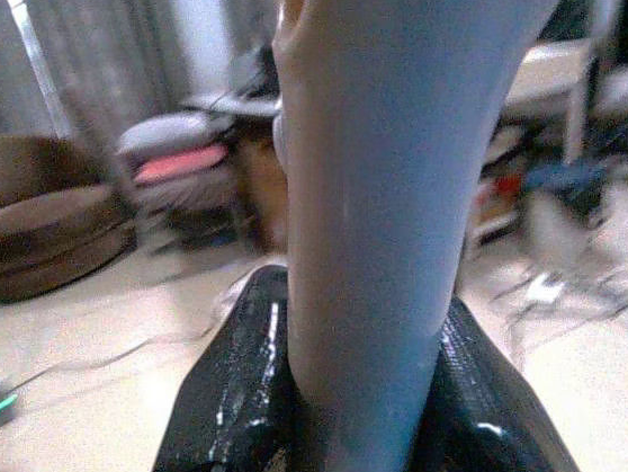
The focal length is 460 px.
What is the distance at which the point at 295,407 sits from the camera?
6.3 cm

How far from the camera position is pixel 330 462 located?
0.065m

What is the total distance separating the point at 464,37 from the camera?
0.049 m

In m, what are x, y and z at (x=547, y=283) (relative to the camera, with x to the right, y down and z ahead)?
(0.654, 0.133, 1.290)

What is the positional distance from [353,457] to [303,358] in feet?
0.054

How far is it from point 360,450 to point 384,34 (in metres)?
0.052

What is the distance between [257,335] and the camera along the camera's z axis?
65 millimetres

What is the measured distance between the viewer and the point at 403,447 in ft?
0.209

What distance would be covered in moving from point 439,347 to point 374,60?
0.121ft

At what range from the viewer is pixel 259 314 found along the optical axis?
2.67 inches

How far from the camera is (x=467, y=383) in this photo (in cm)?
6.0

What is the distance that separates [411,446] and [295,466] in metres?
0.017

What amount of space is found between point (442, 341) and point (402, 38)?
42 mm

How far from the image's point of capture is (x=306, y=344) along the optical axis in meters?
0.058

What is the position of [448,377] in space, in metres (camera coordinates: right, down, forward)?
(0.018, 0.019, 0.062)

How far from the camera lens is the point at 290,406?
61mm

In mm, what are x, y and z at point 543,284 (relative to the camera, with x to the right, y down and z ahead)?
(640, 136, 1287)
